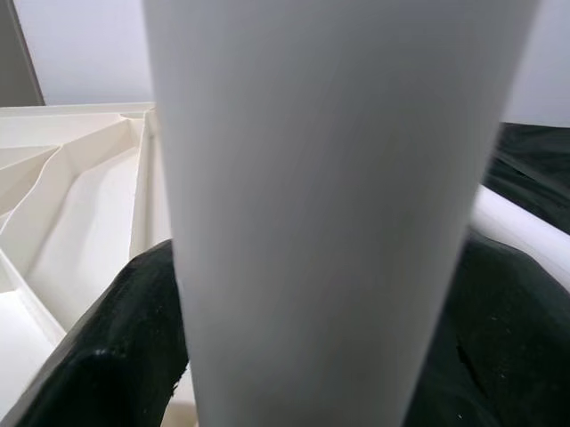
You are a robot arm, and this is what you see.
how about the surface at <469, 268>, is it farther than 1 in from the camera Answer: Yes.
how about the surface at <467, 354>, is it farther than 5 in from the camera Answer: No.
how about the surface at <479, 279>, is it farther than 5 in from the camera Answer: No.
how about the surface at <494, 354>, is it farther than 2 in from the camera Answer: Yes.
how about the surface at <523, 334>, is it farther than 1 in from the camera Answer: Yes.
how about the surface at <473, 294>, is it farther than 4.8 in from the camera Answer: No.
